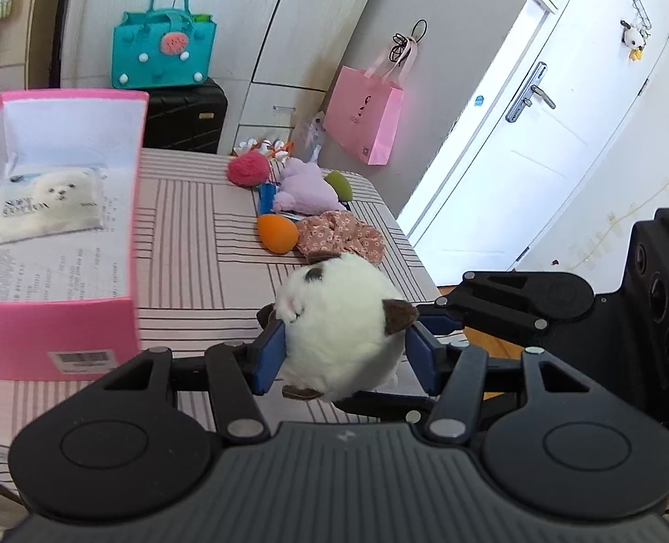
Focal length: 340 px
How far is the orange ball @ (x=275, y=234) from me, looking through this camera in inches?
15
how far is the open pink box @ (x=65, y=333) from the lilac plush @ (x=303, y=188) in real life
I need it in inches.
13
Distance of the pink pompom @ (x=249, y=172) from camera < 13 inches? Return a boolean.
false
